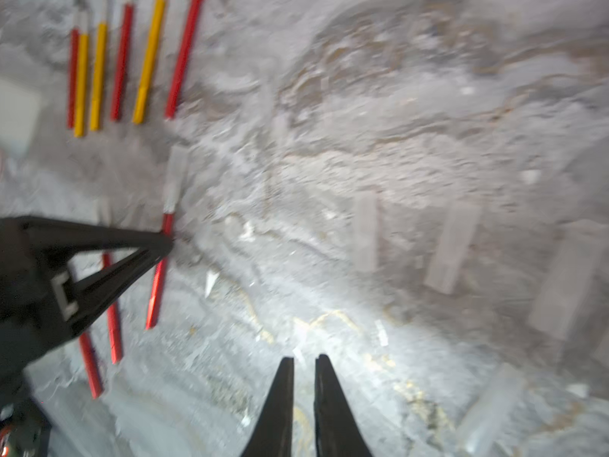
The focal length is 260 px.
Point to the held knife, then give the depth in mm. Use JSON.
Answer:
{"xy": [158, 284], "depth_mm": 218}

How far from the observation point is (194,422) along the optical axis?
8.14 inches

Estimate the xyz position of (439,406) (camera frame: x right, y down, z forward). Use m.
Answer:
(0.070, 0.086, 0.132)

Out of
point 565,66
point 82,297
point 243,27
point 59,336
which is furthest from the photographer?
point 243,27

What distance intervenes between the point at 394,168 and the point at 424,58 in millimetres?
54

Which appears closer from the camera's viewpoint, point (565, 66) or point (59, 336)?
point (565, 66)

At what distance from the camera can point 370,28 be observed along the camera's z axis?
143 millimetres

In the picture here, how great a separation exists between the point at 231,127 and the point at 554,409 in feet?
0.753

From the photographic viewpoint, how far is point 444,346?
0.130m

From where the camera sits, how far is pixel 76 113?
26.8cm

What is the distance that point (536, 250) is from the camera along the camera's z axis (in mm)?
113

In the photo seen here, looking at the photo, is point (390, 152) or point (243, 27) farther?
point (243, 27)

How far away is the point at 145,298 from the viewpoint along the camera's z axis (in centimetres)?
23.0

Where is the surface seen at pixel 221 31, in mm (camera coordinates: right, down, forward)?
(-61, -136, 188)

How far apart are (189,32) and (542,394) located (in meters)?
0.299

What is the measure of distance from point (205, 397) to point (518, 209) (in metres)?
0.235

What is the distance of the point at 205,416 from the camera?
7.94 inches

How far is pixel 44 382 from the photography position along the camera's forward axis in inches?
12.29
